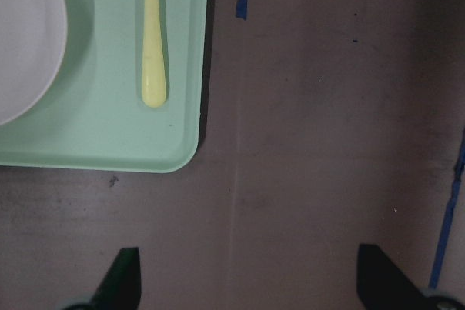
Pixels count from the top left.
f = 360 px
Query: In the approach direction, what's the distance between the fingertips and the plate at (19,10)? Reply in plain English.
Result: 16.4 cm from the fingertips.
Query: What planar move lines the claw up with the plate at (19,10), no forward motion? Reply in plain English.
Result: The move is 18.8 cm to the left and 14.5 cm up.
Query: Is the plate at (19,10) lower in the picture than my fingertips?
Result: No.
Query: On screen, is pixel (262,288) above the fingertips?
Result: No.
